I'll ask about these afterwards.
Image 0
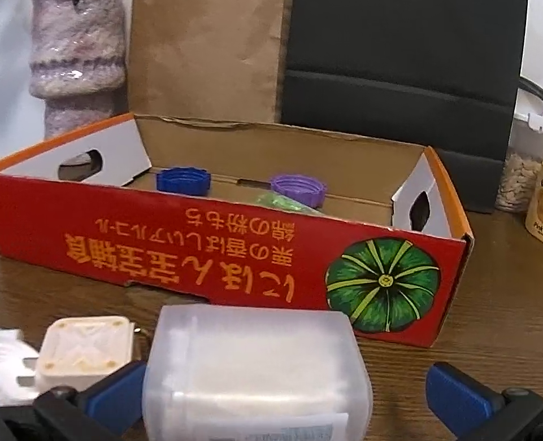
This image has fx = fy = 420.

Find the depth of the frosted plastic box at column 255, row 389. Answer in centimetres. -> Estimated at 11.2 cm.
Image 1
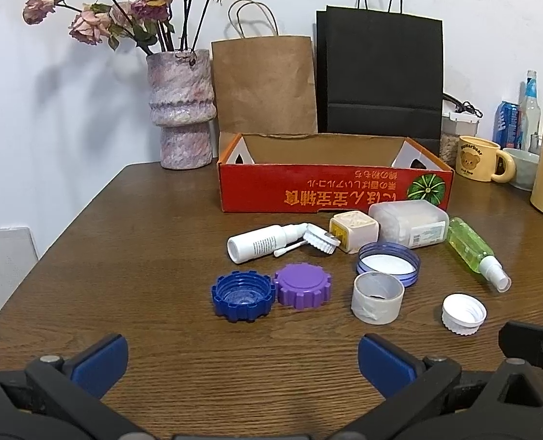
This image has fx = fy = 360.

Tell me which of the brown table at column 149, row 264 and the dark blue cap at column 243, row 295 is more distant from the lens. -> The brown table, by depth.
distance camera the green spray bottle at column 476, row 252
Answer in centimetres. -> That's 35.7 cm.
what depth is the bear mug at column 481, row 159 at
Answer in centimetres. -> Its depth is about 65.3 cm.
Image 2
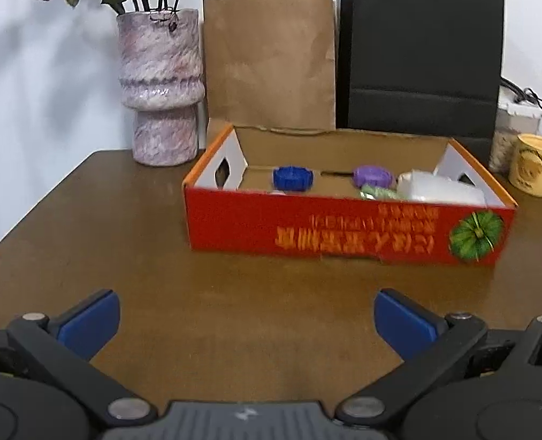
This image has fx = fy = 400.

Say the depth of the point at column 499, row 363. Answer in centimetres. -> I'd estimate 8.7 cm.
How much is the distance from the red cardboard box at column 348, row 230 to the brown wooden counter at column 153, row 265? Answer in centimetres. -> ~19.1 cm
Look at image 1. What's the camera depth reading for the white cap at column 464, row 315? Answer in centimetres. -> 27.1 cm from the camera.
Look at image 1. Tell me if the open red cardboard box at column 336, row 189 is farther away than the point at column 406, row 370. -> Yes
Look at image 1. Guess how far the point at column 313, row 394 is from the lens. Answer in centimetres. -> I'd estimate 22.5 cm.
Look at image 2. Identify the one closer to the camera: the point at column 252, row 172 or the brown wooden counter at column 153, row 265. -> Going with the brown wooden counter at column 153, row 265.
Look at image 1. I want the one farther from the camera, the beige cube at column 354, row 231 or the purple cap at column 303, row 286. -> The beige cube, I'd say.
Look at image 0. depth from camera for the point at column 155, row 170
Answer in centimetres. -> Maybe 47.8 cm.
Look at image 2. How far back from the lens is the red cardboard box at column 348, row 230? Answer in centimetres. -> It's roughly 37.3 cm from the lens.
